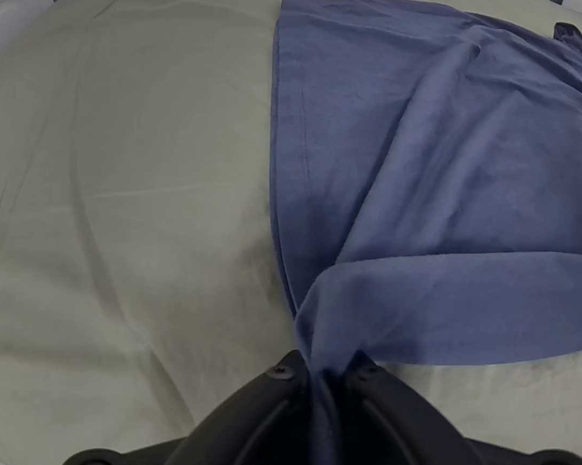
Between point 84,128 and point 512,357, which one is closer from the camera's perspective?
point 512,357

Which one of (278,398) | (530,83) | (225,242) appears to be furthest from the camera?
(530,83)

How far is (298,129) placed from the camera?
0.671ft

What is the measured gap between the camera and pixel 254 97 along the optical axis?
22.4cm

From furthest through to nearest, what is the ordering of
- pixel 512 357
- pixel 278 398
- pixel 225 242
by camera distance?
1. pixel 225 242
2. pixel 512 357
3. pixel 278 398

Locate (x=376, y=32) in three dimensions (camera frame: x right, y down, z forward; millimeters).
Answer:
(84, -209, 265)

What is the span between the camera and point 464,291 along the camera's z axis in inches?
4.46

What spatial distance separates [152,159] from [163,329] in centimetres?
11.9

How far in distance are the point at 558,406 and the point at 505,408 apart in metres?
0.04

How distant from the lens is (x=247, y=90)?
23.0 centimetres

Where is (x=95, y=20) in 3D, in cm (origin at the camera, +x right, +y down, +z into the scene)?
(-34.6, -35.2, 37.1)

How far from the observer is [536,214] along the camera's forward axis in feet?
0.52

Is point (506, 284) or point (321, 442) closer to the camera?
point (321, 442)

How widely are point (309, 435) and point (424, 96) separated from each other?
0.754ft

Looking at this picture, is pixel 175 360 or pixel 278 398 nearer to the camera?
pixel 278 398

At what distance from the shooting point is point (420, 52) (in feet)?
0.82

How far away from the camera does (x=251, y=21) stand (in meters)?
0.30

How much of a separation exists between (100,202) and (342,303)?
6.75 inches

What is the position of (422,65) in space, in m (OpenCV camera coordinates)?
(0.120, -0.157, 0.240)

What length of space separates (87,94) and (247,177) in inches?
8.78

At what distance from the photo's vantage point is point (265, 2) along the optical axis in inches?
13.17

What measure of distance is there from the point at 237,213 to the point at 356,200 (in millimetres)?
69

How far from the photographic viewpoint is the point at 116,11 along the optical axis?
1.236ft
